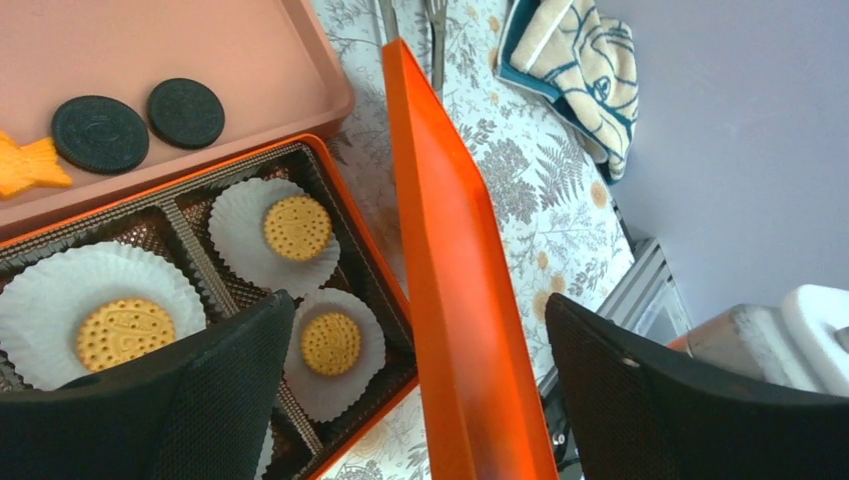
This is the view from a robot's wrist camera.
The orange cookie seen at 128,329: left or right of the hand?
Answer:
left
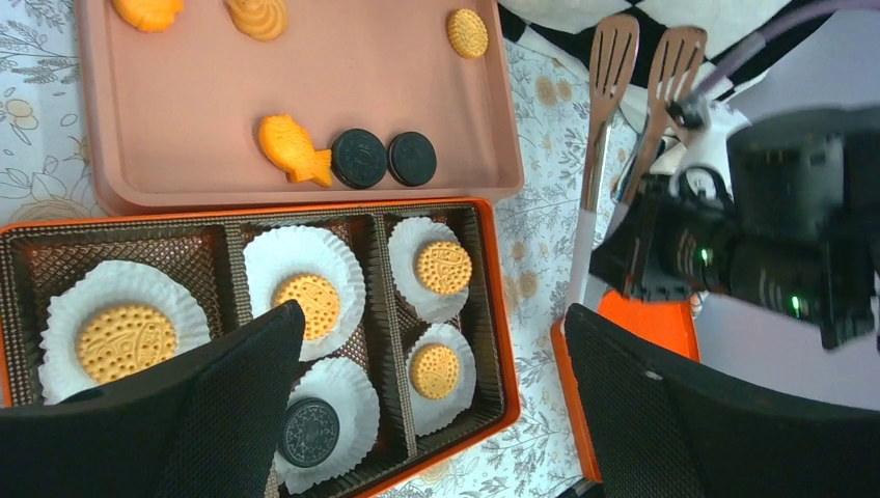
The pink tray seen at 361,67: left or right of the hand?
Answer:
left
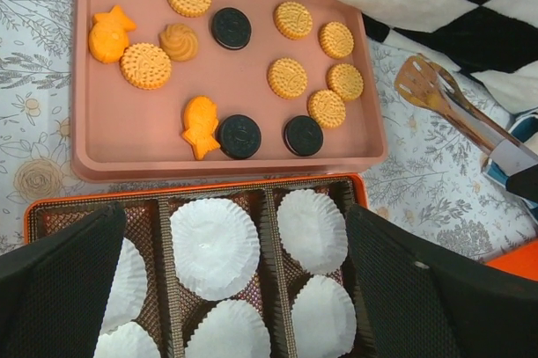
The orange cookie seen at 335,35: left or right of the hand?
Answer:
right
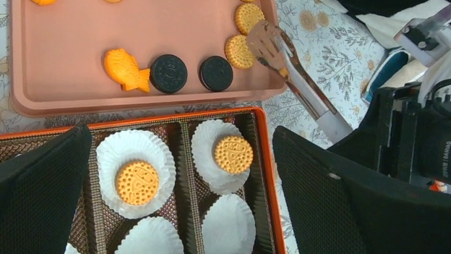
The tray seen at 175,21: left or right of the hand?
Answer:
left
